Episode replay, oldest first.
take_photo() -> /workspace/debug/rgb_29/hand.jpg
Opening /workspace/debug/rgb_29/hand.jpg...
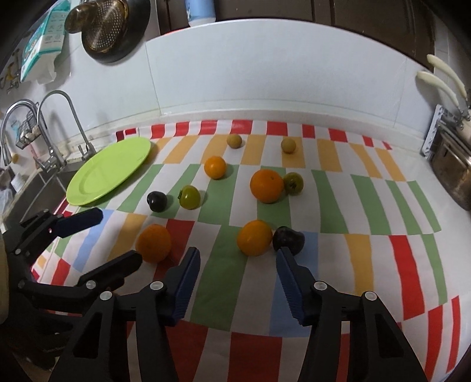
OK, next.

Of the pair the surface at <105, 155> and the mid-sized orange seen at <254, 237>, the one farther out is the surface at <105, 155>.
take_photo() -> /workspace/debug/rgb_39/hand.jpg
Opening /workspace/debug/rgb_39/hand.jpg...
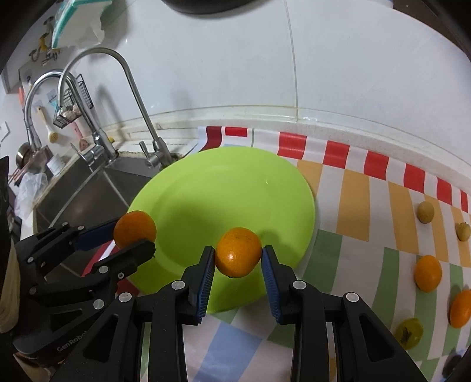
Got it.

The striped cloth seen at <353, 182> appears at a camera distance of 200 millimeters.
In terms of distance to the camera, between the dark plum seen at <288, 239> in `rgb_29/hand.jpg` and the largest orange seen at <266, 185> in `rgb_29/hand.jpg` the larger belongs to the largest orange.
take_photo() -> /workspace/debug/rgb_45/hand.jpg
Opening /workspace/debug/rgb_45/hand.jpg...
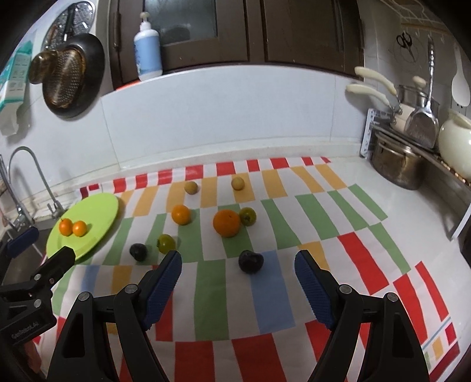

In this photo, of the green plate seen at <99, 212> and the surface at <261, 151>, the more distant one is the surface at <261, 151>.
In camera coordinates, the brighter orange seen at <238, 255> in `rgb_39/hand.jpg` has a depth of 108 millimeters.
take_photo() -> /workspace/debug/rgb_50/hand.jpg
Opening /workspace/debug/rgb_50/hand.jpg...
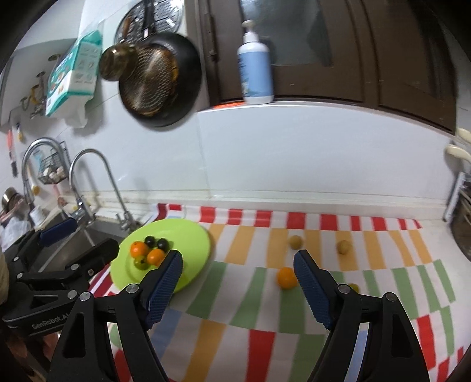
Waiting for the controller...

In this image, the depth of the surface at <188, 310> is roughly 234 millimeters.
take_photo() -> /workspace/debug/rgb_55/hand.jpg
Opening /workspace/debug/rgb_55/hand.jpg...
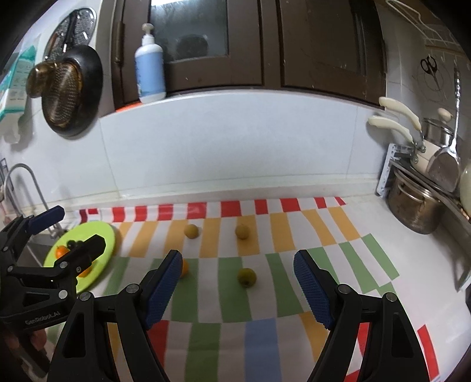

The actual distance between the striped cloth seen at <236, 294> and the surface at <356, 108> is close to 457 millimeters.
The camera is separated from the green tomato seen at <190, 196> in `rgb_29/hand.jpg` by 208 millimeters.
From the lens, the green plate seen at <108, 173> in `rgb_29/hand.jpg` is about 298 millimeters away.
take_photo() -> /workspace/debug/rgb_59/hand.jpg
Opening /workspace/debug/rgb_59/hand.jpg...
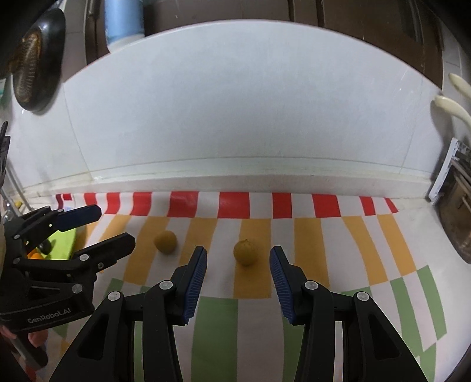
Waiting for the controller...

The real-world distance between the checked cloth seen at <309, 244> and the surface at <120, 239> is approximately 196 millimeters.
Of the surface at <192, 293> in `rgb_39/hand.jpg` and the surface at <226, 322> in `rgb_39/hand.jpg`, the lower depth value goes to the surface at <192, 293> in `rgb_39/hand.jpg`.
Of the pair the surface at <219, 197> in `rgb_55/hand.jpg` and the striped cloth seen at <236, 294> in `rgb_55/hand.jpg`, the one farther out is the surface at <219, 197> in `rgb_55/hand.jpg`.
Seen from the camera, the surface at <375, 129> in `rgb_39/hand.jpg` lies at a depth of 190 millimeters.
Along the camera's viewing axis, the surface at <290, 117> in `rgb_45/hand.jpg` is 404 millimeters out.
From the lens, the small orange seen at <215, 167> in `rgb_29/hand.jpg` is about 241 millimeters away.
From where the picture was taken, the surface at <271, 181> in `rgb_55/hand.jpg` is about 404 millimeters away.
